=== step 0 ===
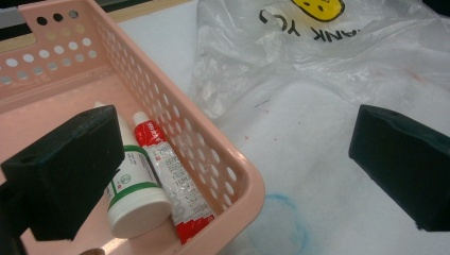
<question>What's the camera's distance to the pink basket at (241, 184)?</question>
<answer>12.0cm</answer>
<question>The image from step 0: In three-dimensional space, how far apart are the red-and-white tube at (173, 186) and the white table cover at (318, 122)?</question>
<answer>16.2cm</answer>
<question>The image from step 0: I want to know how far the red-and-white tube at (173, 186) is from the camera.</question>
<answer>18.0cm</answer>
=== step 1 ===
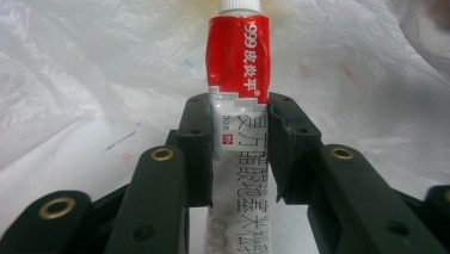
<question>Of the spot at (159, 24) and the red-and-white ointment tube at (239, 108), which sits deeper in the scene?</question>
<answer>the spot at (159, 24)</answer>
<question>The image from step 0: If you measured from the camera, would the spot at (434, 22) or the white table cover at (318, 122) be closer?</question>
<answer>the white table cover at (318, 122)</answer>
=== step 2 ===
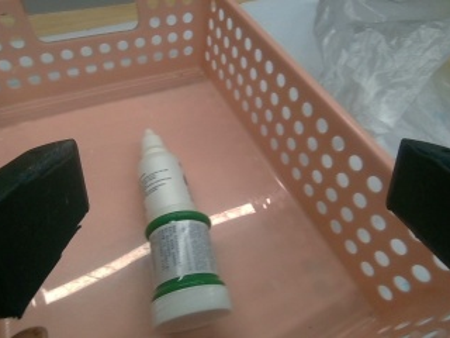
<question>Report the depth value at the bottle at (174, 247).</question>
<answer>15.9cm</answer>
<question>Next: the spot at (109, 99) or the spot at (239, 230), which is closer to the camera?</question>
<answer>the spot at (239, 230)</answer>
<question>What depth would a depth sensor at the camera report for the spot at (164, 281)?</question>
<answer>15.2cm</answer>
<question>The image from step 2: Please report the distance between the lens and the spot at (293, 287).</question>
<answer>18.9cm</answer>
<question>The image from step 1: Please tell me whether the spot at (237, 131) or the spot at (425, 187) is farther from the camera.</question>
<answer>the spot at (425, 187)</answer>
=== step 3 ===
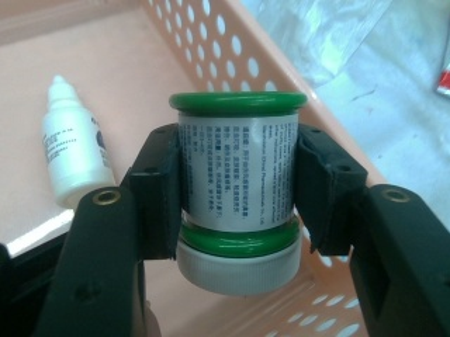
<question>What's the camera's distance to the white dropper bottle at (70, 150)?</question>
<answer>15.3cm</answer>
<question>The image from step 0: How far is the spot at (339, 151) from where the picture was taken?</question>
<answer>22.0cm</answer>
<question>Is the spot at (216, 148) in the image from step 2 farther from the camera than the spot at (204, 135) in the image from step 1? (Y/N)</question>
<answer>Y</answer>
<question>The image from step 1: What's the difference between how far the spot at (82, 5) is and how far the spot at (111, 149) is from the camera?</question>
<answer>6.2cm</answer>
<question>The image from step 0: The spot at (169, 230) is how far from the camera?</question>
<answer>17.2cm</answer>
